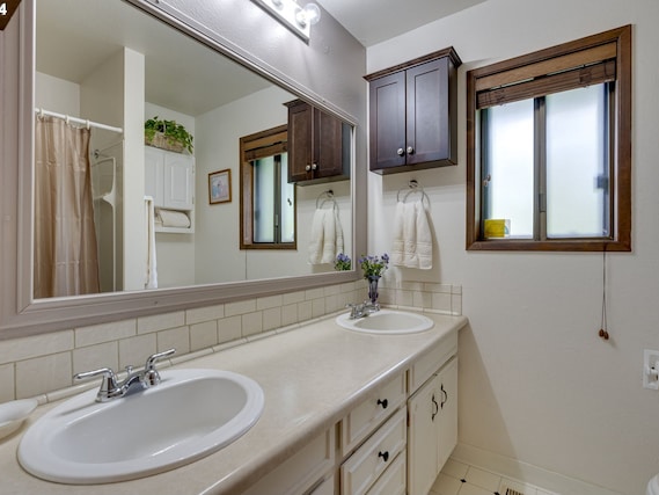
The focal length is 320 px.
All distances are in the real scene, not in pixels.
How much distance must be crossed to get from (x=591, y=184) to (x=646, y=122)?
0.31 metres

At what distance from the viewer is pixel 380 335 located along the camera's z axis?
1429mm

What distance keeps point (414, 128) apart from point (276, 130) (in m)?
0.78

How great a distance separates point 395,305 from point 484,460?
3.08ft

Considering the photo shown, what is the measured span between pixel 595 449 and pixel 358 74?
2.37 metres

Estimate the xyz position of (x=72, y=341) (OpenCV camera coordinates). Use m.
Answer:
(-0.67, 0.24, 0.81)

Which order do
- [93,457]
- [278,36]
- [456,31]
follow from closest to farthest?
[93,457] → [278,36] → [456,31]

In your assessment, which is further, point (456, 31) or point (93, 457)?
point (456, 31)

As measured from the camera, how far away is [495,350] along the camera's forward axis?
1.73 m

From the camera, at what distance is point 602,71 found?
1.49 m

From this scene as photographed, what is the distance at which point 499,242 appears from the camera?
5.60ft

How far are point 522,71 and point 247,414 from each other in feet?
6.52

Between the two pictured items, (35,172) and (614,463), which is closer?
(35,172)

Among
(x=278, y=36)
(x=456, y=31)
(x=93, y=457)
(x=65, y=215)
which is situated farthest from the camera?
(x=456, y=31)

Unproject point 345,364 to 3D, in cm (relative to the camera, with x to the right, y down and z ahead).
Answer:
(5, 39, 107)

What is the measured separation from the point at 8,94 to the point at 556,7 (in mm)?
2195

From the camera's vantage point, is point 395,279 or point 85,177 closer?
point 85,177

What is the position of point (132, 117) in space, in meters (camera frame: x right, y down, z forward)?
(-0.63, -0.41, 1.00)

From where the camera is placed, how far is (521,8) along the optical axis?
1650 mm

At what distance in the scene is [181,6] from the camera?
3.49 feet

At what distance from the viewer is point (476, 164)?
1.78m

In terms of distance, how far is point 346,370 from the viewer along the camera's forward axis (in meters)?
1.02

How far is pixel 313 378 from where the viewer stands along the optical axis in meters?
0.95
